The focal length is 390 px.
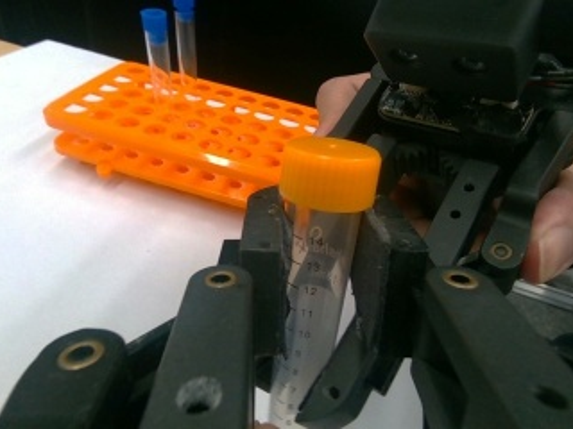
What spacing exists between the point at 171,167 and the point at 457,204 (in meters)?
0.24

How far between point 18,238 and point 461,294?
274 mm

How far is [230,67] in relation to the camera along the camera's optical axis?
3.498 ft

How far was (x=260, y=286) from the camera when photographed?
0.08 m

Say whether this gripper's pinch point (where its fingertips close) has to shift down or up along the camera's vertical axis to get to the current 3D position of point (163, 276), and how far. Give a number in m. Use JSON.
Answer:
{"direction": "down", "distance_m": 0.033}

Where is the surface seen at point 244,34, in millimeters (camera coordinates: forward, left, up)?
(995, 109, 466)

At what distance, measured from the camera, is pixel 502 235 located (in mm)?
102

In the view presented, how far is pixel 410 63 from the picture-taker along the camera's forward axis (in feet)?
0.40

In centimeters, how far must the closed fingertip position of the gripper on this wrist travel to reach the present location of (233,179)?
19.5

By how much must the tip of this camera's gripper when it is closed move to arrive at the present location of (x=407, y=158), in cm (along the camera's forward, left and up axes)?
(2.7, -3.6, 2.6)

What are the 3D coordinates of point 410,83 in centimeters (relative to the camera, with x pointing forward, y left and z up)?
(13.2, -4.2, 4.5)

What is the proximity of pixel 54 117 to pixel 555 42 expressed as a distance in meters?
0.30

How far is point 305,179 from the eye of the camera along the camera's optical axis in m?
0.08

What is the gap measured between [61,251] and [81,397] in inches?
9.12

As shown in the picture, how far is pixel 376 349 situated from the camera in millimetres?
86

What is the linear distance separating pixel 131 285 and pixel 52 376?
19.7 centimetres

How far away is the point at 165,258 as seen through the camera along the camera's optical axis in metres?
0.26

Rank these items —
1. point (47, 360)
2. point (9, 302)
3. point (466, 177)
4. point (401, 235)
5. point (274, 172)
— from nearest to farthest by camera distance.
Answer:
point (47, 360) → point (401, 235) → point (466, 177) → point (9, 302) → point (274, 172)

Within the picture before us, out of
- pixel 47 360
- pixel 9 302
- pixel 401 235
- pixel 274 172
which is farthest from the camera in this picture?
pixel 274 172

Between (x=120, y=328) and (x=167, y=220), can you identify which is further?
(x=167, y=220)

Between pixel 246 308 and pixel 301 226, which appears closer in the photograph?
pixel 246 308

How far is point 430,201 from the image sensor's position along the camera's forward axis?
15.5 centimetres

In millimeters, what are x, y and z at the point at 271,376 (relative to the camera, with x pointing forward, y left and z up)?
(96, 4, -40)

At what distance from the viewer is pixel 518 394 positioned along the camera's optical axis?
4.8 cm

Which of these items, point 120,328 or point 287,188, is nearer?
point 287,188

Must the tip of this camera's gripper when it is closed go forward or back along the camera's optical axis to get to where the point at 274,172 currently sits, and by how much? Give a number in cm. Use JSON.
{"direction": "forward", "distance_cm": 15.7}

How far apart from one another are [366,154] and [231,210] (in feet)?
0.75
